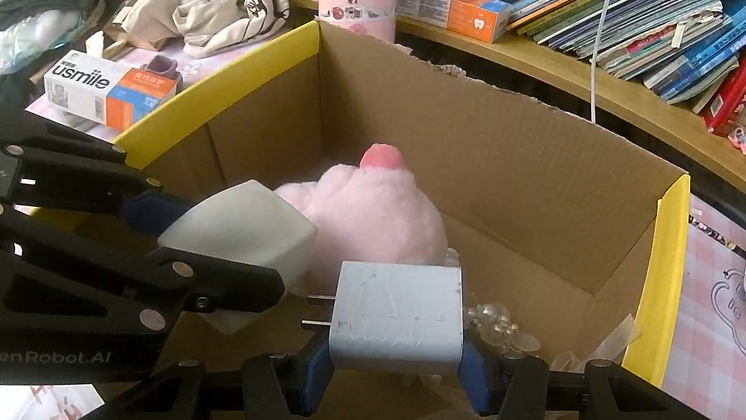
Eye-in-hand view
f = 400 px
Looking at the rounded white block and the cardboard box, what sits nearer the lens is the rounded white block.
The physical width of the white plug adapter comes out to 1.8 inches.
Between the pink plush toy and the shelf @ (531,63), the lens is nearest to the pink plush toy.
